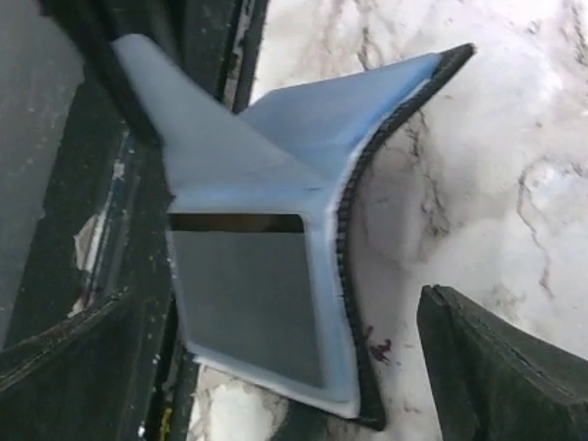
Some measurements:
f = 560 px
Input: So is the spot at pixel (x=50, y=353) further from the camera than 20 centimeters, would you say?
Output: No.
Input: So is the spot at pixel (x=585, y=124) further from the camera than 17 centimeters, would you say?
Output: Yes.
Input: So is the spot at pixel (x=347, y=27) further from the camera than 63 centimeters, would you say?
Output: No.
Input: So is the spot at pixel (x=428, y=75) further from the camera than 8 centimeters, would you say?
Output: Yes.
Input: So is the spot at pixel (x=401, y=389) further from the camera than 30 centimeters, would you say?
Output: No.
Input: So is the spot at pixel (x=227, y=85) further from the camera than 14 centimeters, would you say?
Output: Yes.
